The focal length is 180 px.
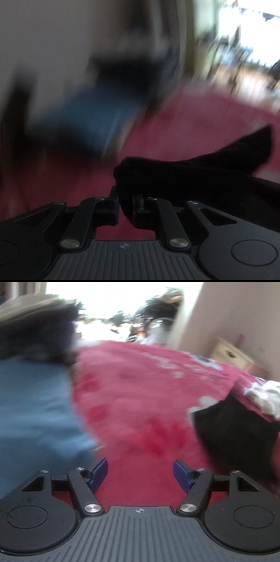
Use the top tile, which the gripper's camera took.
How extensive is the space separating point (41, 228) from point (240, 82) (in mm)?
2650

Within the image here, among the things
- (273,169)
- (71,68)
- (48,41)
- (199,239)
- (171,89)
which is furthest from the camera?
(71,68)

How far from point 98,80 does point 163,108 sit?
0.775 ft

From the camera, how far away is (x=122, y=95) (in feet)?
1.804

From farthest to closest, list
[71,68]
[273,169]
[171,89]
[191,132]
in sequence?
[71,68] > [171,89] > [191,132] > [273,169]

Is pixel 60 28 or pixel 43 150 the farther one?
pixel 60 28

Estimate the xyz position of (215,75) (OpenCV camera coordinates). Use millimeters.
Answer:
(1034, -871, 2297)

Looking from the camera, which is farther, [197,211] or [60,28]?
[60,28]

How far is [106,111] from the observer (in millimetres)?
471

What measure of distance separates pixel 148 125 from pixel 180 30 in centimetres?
134.5

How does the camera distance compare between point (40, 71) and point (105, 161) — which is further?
point (40, 71)

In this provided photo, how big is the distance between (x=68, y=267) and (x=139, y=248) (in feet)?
0.080

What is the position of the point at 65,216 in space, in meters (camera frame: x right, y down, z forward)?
(-0.034, 0.036, 0.077)

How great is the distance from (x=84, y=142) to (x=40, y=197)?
6.01 inches

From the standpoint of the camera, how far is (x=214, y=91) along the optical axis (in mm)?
704

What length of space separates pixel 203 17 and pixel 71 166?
6.944 ft

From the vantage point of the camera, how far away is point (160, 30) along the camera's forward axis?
4.507ft

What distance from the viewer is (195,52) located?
179.7 centimetres

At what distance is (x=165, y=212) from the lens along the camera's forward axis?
0.081 metres

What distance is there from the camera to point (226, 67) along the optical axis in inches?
94.71

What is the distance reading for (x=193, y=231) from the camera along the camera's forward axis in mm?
72

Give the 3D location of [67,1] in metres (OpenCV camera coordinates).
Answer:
(-0.477, -0.969, 0.957)

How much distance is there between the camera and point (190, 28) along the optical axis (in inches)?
62.50
